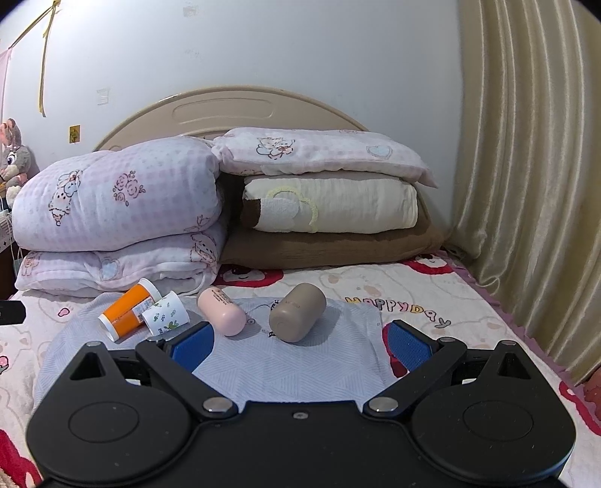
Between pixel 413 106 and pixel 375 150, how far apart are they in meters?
0.58

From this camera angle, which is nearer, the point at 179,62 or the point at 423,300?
the point at 423,300

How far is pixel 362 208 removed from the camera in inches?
27.49

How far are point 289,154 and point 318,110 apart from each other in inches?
17.16

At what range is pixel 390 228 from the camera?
746mm

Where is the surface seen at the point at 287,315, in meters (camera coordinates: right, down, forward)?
(-0.025, 0.092, 0.456)

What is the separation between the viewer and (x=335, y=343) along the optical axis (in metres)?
0.48

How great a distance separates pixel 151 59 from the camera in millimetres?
818

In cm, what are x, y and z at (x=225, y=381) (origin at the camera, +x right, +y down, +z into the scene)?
(-11.8, 18.9, 39.3)

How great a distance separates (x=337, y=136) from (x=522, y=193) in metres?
0.71

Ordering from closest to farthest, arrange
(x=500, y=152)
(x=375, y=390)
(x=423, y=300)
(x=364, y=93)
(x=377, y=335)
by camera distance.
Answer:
(x=375, y=390)
(x=377, y=335)
(x=423, y=300)
(x=500, y=152)
(x=364, y=93)

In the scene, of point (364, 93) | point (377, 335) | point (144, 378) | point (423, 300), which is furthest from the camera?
point (364, 93)

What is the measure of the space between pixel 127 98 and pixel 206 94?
0.39 meters

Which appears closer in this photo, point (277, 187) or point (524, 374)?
point (524, 374)

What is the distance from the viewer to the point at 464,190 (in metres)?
1.07

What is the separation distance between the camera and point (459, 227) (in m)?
1.12

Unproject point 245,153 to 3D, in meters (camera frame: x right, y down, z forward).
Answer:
(-0.138, -0.262, 0.644)

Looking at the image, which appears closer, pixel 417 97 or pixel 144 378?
pixel 144 378

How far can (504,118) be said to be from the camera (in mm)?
760

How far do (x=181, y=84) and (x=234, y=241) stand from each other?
74.8 centimetres

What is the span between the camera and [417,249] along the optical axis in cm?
77.3

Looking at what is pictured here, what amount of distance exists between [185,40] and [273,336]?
3.819ft

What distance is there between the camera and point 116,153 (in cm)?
56.0
